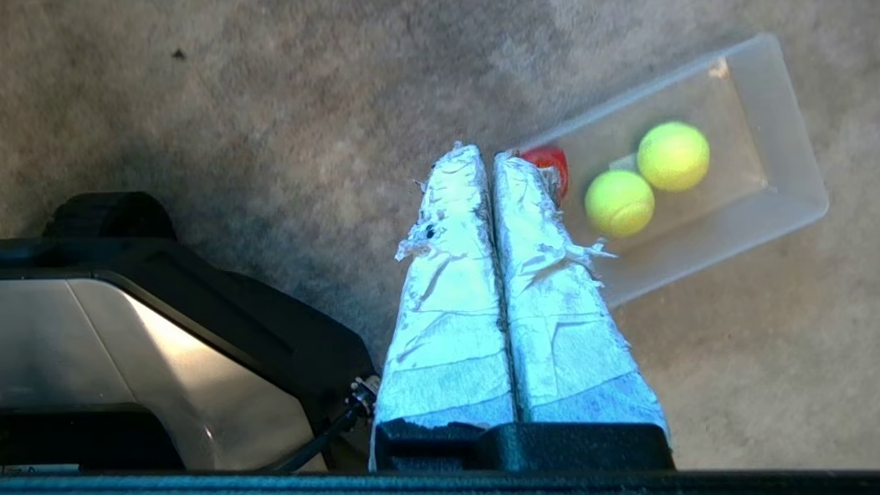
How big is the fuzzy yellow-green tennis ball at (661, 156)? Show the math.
Actual size ≈ 6.4 cm
Opposite edges: (636, 156), (709, 156)
Size in the image = 709 − 636 = 73 px
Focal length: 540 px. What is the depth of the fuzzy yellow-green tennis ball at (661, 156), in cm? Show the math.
Depth = focal length × actual size ÷ size in the image = 540 × 6.4 ÷ 73 = 47.3 cm
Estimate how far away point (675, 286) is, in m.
0.60
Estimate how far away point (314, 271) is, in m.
0.60
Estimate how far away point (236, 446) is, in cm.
38.2
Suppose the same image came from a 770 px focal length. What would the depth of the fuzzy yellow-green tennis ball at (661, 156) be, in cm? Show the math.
Depth = focal length × actual size ÷ size in the image = 770 × 6.4 ÷ 73 = 67.5 cm
